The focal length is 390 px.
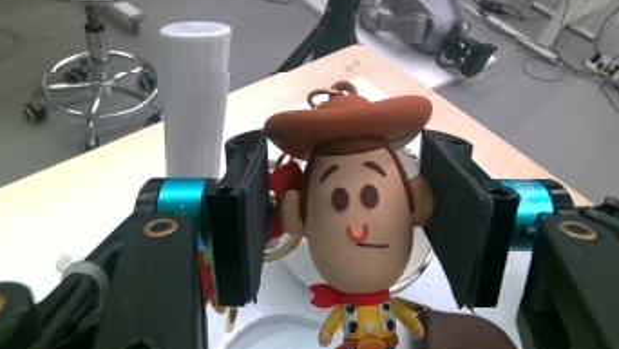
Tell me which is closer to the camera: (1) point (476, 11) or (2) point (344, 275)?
(2) point (344, 275)

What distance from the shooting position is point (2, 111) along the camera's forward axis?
45.51 inches

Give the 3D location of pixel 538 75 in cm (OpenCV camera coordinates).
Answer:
(133.2, -58.0, 225.3)

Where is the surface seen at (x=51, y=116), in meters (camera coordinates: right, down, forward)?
(-0.788, -0.177, 1.186)

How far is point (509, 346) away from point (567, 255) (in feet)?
1.03

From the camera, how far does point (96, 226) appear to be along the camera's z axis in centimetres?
33.3

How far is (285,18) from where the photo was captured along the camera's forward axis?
6.263 ft

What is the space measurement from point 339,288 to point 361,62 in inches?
22.97

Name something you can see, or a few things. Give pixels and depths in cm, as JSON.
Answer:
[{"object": "white post", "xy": [196, 94], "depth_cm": 11.9}, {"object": "cowboy keychain", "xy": [357, 214], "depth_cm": 9.5}]

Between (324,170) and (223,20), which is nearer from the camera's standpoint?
(324,170)

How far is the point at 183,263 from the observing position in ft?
0.20

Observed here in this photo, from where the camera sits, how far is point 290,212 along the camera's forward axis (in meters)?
0.11

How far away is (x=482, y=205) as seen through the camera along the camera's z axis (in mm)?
77

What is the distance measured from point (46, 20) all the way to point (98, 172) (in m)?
1.47

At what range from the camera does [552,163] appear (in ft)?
5.68

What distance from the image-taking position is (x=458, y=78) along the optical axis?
77.46 inches

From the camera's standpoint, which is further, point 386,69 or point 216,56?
point 386,69

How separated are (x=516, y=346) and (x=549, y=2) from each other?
11.821 ft
